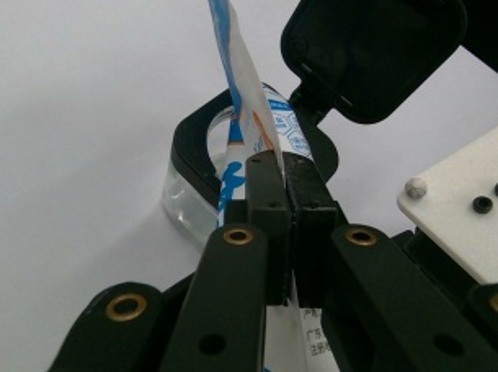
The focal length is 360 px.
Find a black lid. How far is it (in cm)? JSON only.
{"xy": [373, 33], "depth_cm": 16.9}
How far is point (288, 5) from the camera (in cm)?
37.9
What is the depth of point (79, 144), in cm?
24.2
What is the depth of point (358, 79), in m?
0.183
